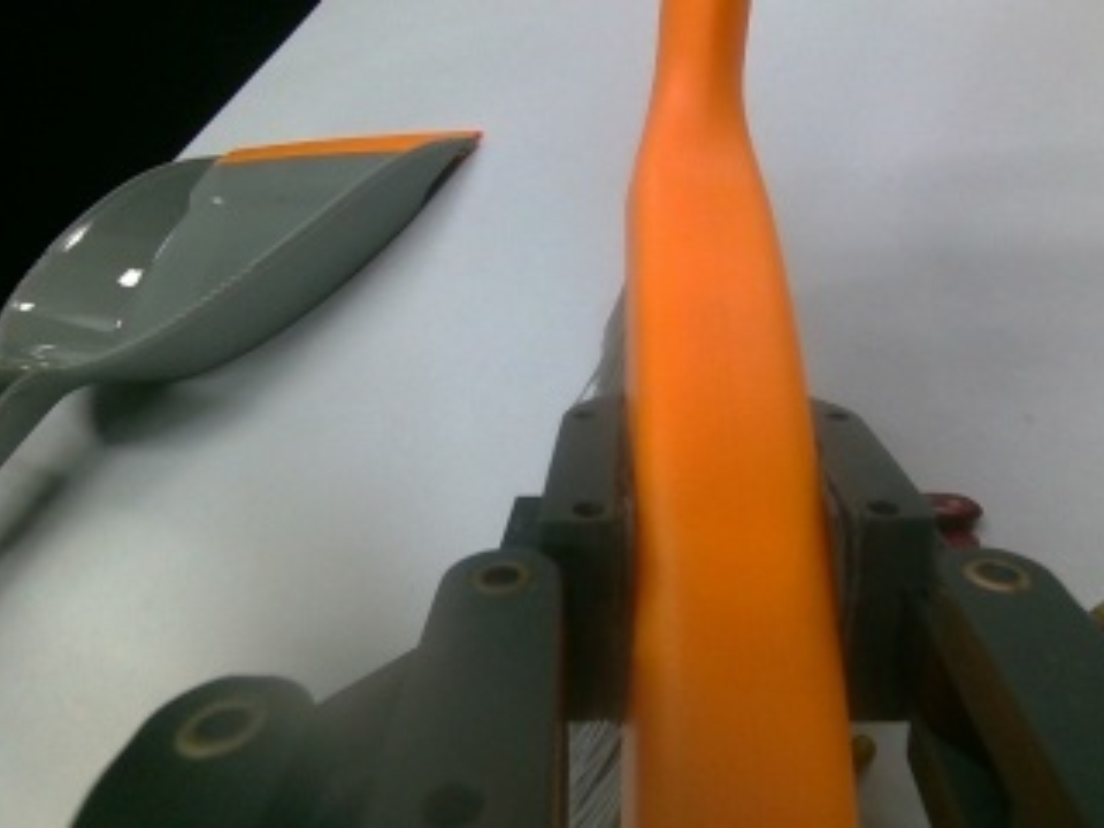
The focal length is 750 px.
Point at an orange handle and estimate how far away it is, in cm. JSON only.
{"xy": [740, 715], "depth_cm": 6.9}
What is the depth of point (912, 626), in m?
0.073
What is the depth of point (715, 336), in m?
0.088
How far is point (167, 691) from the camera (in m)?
0.185
